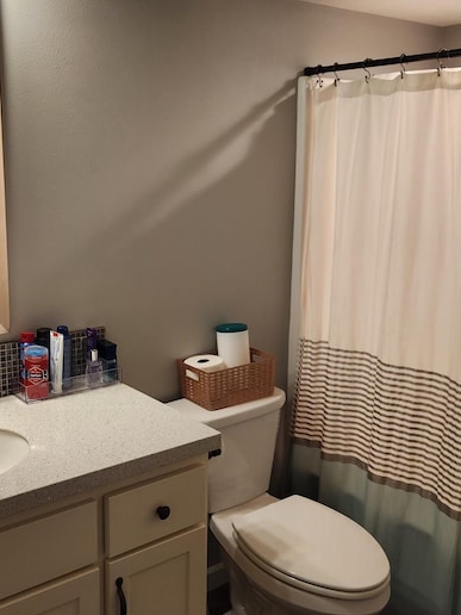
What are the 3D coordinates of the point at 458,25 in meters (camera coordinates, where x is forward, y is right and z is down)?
(2.99, 0.96, -1.20)

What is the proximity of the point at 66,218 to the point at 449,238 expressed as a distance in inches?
45.3

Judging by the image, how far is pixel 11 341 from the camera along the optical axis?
1.86 m

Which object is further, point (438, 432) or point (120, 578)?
point (438, 432)

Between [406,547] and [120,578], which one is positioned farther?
[406,547]

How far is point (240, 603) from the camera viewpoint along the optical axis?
230 centimetres

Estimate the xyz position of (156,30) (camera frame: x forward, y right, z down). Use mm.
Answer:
(2048, -224, -839)

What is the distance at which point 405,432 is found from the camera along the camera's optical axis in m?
2.29

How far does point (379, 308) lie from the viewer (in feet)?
7.61

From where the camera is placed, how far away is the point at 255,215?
2462mm

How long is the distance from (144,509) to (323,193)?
135 centimetres

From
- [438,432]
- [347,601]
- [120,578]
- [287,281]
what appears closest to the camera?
[120,578]

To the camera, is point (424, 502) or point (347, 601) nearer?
point (347, 601)

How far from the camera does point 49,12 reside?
1.79m

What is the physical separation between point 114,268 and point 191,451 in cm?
70

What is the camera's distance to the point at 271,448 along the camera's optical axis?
7.85 feet

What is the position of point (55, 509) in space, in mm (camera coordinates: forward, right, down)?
(1422, -370, 426)

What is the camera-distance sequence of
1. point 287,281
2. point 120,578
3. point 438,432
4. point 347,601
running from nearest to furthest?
point 120,578 → point 347,601 → point 438,432 → point 287,281

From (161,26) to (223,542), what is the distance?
1.60 m

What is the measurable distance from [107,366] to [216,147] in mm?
835

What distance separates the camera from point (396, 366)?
229cm

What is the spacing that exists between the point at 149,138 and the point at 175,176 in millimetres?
156

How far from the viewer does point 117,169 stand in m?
2.03
